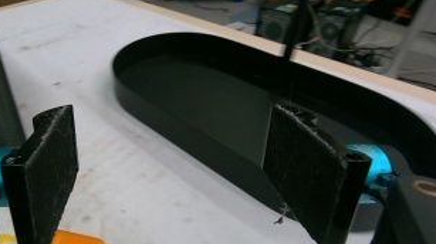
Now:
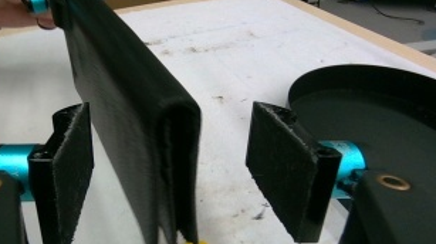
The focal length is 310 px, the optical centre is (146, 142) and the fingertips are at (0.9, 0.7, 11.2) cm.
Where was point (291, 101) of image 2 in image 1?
[118, 74]
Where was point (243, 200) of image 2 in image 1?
[89, 161]
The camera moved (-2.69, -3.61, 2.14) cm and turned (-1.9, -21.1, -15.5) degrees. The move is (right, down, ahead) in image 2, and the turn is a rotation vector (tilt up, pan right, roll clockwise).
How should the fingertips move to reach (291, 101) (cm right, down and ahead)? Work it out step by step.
Same point in image 1: (118, 74)
Lens distortion: small
With the camera's turn undone = (118, 74) rotated by (1.9, 21.1, 15.5) degrees = (256, 70)
Disparity in x = 256 - 291 = -35 px
Pixels from centre = 256 - 146 = 110 px
Depth = (focal length * move right - pixels from centre * move ahead) / disparity = (310 * (-2.69) - 110 * 2.14) / (-35) = (-833.9 - 235.4) / (-35) = -1069.3 / (-35) = 30.6 cm
Right of the camera: about 14.5 cm
Down from the camera: about -4.1 cm
Offset = (right, down, depth) - fingertips = (14.5, -4.1, 30.6) - (0.9, 0.7, 11.2) = (13.6, -4.8, 19.4) cm
Between the fingers? no
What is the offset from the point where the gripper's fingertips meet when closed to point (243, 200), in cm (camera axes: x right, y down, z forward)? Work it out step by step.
Same point in image 1: (89, 161)
Lens distortion: small
With the camera's turn undone = (89, 161) rotated by (1.9, 21.1, 15.5) degrees = (201, 150)
Disparity in y = 150 - 200 = -50 px
Pixels from centre = 150 - 142 = 8 px
Depth = (focal length * move down - pixels from centre * move ahead) / disparity = (310 * (-3.61) - 8 * 2.14) / (-50) = (-1119.1 - 17.12) / (-50) = -1136.22 / (-50) = 22.7 cm
Right of the camera = (x - centre x) * depth / focal length = (243 - 146) * 22.7 / 310 = 7.1 cm
Down from the camera = (y - centre y) * depth / focal length = (200 - 142) * 22.7 / 310 = 4.2 cm
Offset = (right, down, depth) - fingertips = (7.1, 4.2, 22.7) - (0.9, 0.7, 11.2) = (6.2, 3.5, 11.5) cm
Between the fingers? no
